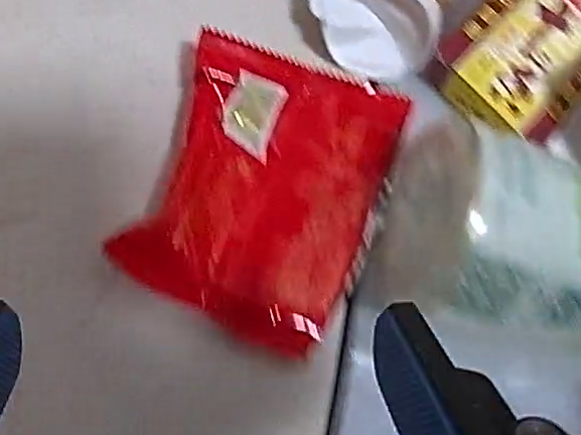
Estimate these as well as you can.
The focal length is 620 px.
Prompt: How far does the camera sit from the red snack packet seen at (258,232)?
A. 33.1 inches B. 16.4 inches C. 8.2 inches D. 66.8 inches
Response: C

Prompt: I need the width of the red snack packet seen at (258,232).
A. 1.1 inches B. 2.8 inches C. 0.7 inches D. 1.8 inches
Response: B

